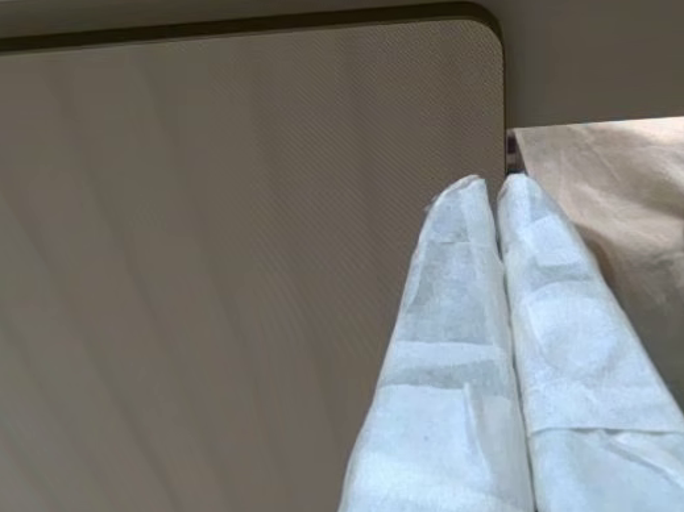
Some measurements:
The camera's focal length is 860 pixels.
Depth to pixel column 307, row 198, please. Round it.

43 cm

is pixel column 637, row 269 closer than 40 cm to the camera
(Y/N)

N

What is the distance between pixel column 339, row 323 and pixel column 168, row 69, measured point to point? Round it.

18 cm

